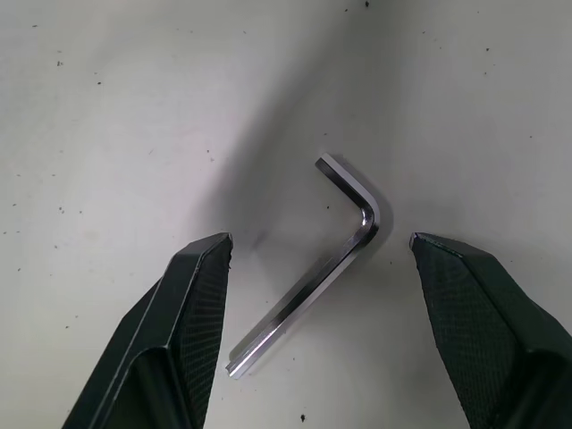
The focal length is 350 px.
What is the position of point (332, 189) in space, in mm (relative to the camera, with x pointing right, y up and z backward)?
(15, 7, -106)

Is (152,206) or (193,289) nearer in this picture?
(193,289)

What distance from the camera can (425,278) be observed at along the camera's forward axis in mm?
90

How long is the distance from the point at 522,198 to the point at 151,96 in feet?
0.38

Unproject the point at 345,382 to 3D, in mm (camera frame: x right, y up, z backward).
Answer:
(19, -51, -106)

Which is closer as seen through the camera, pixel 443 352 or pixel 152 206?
pixel 443 352

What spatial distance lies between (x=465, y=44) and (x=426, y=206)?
1.86 inches

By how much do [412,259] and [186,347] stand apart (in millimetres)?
68

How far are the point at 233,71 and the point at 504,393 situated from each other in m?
0.10

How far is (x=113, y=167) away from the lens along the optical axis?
11.5 centimetres

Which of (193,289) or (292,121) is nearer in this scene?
(193,289)

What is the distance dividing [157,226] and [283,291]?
0.151 feet

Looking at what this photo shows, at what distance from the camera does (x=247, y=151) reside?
0.11 meters

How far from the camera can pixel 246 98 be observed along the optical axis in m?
0.11

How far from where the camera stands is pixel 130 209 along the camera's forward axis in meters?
0.12

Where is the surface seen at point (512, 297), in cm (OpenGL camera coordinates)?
(4.3, -1.6, -6.6)

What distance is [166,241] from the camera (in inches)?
4.51

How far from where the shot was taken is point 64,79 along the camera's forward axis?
0.380ft

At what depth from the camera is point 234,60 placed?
0.354 ft

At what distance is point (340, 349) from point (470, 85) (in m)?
0.09

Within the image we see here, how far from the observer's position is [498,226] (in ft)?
0.33
